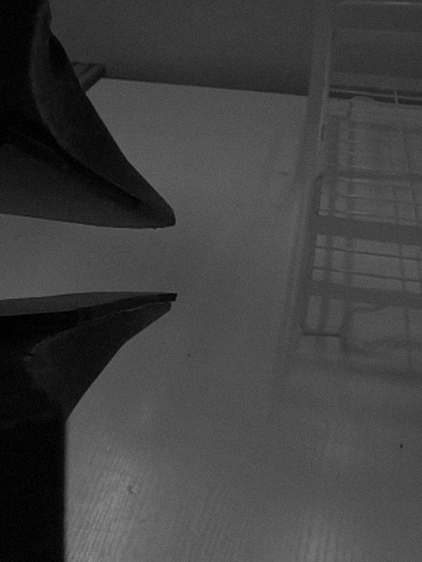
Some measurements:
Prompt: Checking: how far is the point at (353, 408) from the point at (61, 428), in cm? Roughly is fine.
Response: About 36 cm.

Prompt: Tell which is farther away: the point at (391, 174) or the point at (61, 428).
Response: The point at (391, 174).

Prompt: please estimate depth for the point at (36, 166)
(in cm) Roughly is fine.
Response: About 8 cm.

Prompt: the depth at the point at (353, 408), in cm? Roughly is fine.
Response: About 37 cm.

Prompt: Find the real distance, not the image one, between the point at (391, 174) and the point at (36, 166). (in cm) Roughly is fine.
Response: About 57 cm.

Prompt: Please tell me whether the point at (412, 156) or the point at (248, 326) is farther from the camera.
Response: The point at (412, 156).

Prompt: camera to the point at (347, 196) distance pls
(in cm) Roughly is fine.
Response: About 56 cm.

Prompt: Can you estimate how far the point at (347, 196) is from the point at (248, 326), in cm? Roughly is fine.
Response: About 21 cm.

